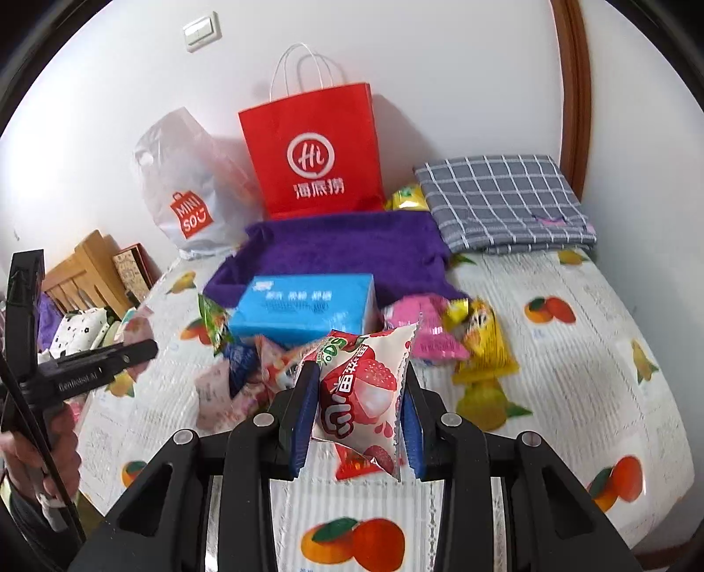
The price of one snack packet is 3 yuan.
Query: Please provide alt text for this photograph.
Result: A robotic gripper holds a snack packet above a table with a fruit-patterned covering.
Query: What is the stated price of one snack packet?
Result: 3 yuan
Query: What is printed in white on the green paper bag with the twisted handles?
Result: The bag is red; it reads "Hi" with Chinese characters.
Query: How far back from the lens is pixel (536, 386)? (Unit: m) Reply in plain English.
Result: Somewhere near 0.223 m.
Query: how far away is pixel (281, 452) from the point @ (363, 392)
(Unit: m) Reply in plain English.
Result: It comes to 0.042 m.
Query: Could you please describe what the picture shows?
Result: A black two-fingered gripper grasps a white and red packet over a table bearing assorted colourful packets, a blue box, a purple cloth, a folded checked cloth and two shopping bags, while a hand holds another device at the left.
